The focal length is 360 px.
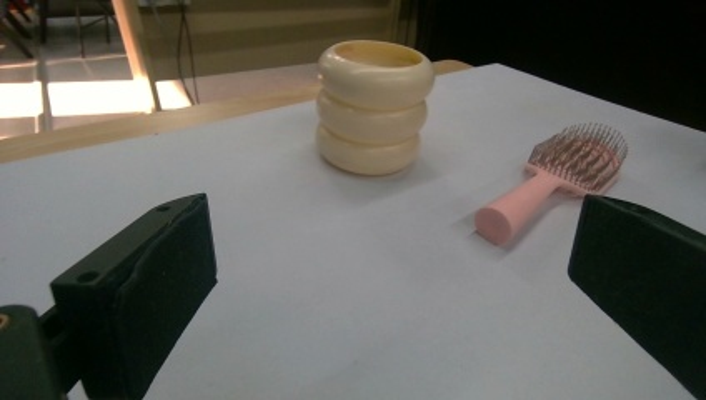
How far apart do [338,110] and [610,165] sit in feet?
0.904

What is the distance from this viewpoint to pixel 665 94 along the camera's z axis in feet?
2.104

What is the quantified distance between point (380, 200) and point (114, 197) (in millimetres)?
215

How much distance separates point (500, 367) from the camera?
0.195m

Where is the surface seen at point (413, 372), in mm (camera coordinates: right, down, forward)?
(33, 92, 190)

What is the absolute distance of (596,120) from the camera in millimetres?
479

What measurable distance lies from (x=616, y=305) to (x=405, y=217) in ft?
0.711

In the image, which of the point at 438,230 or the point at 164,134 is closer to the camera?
the point at 438,230

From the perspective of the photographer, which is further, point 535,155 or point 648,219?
point 535,155

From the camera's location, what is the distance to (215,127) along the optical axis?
0.390 metres

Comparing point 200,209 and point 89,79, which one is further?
point 89,79

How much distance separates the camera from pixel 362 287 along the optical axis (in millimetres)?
233

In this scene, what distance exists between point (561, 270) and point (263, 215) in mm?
224

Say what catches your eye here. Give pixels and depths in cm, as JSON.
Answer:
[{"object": "brush", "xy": [555, 177], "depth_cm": 31.8}, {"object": "cup", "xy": [375, 109], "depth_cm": 29.3}]

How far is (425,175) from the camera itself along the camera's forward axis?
1.127 ft

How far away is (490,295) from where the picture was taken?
234 mm

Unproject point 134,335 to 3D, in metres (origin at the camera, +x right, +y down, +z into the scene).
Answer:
(-0.037, 0.023, 0.060)

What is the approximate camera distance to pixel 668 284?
0.215 ft
